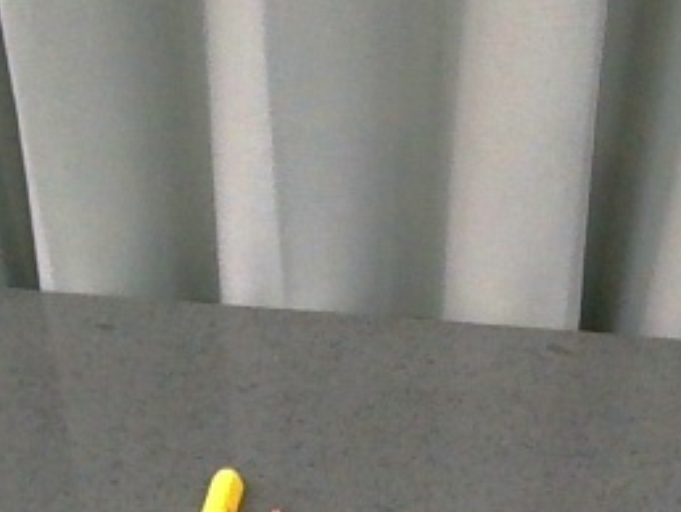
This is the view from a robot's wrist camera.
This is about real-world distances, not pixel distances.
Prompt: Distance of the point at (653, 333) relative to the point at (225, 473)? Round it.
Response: approximately 0.31 metres

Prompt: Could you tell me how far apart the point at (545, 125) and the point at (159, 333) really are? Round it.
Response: approximately 0.26 metres

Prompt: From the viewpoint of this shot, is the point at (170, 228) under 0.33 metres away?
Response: no

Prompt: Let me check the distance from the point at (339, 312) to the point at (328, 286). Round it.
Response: approximately 0.02 metres

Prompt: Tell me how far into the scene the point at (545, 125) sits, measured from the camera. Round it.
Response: approximately 0.61 metres

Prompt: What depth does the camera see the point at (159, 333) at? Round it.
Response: approximately 0.65 metres

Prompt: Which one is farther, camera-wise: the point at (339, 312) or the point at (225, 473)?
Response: the point at (339, 312)

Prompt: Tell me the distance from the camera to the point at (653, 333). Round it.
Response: approximately 0.67 metres

